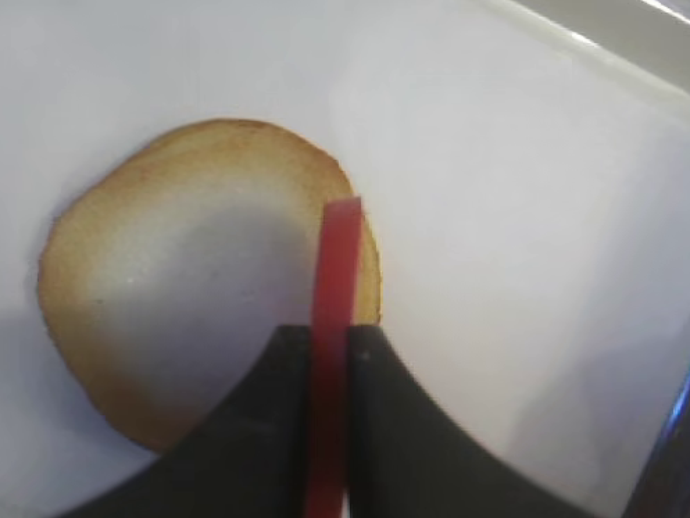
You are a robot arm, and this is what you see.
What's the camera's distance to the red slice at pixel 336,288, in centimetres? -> 12.1
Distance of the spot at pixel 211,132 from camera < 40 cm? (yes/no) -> Yes
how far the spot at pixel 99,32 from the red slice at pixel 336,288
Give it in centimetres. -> 12.6
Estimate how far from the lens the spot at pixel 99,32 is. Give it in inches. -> 7.8
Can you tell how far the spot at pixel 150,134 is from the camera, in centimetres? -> 20.1
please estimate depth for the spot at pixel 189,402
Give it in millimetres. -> 192
